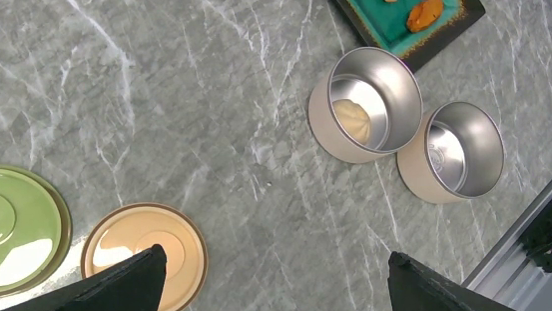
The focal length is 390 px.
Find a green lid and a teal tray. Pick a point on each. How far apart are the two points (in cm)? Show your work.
Green lid: pixel (16, 214), depth ≈ 33.4 cm
Teal tray: pixel (379, 20), depth ≈ 48.9 cm
Gap across the image ≈ 42.5 cm
Depth gap = 48.9 - 33.4 = 15.5 cm
Straight-line distance = √(gap across the image² + depth gap²) = √(42.5² + 15.5²) = 45.2 cm
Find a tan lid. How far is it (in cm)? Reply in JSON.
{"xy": [138, 225], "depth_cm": 36.8}
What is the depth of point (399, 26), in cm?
49.8
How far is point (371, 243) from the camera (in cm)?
46.4
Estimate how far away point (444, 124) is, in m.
0.494
